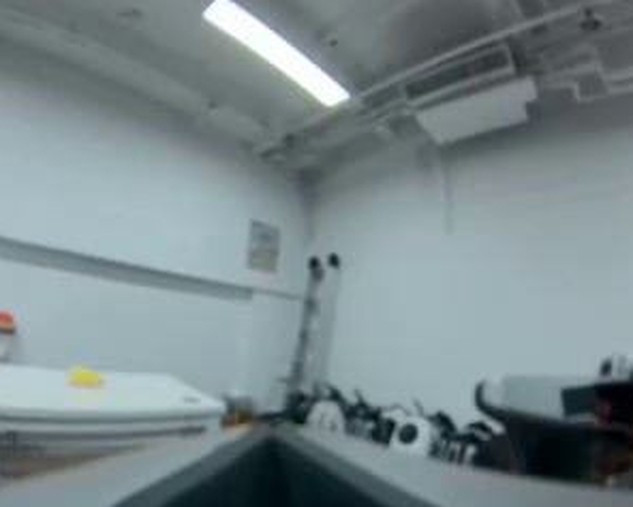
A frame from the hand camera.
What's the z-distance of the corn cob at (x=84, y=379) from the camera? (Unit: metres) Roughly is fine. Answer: 0.9 m
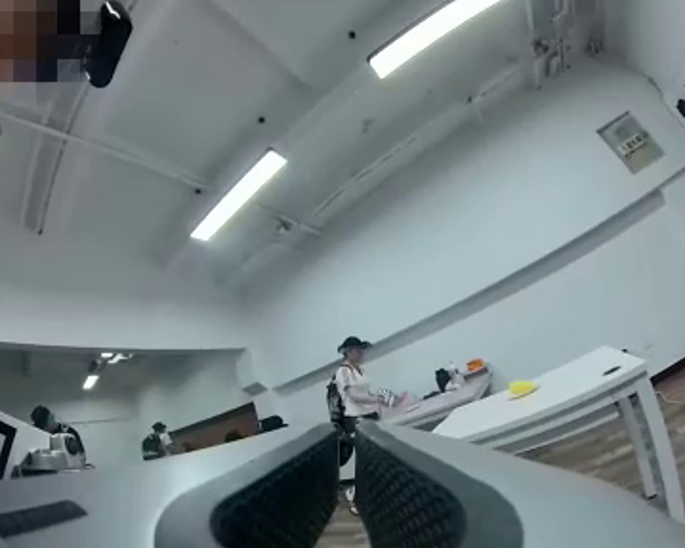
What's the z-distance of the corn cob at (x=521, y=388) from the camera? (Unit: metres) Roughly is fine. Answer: 1.0 m
